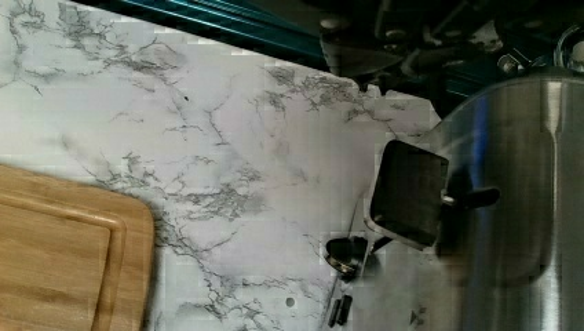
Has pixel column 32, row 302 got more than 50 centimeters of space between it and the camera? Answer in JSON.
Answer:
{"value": false}
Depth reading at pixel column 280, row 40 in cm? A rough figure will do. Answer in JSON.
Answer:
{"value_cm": 38}
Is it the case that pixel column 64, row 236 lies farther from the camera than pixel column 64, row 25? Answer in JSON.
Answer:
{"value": false}
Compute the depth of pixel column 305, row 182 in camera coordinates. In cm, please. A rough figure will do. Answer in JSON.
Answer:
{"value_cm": 33}
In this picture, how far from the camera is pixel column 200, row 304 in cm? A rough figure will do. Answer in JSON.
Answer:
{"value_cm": 27}
